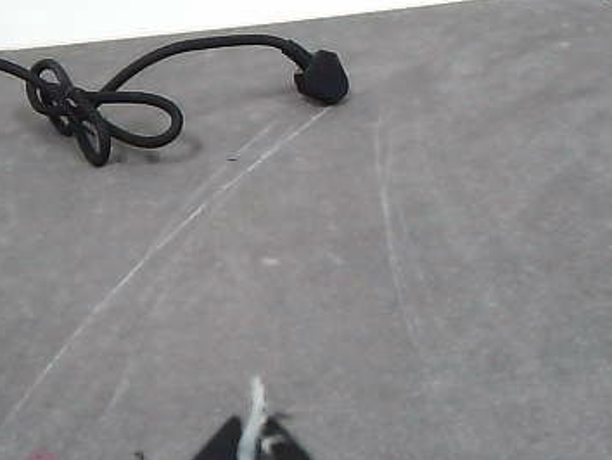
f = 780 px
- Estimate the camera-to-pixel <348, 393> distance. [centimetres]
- roughly 30 centimetres
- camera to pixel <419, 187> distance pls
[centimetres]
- roughly 44 centimetres
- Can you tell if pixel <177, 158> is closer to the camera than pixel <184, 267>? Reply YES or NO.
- NO
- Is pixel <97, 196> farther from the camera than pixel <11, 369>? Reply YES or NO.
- YES
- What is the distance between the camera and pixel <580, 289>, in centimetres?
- roughly 35 centimetres
